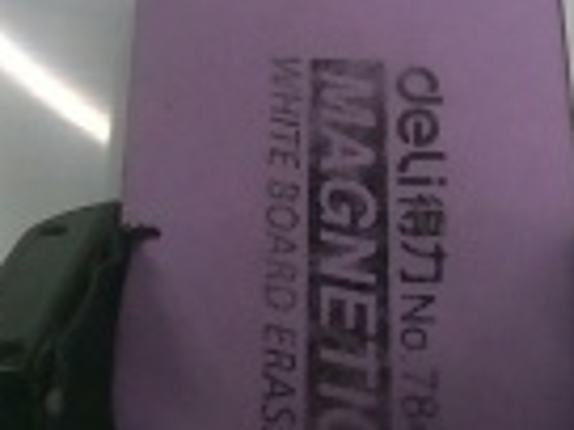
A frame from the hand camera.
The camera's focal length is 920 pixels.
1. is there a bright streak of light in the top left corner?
yes, there is
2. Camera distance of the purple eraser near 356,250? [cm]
8.7 centimetres
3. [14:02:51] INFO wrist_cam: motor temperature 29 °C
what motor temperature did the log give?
29 °C
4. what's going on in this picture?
a close-up of a purple deli magnetic whiteboard eraser with dark printing running down it, next to a dark gripper finger on the left.
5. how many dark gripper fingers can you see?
just one
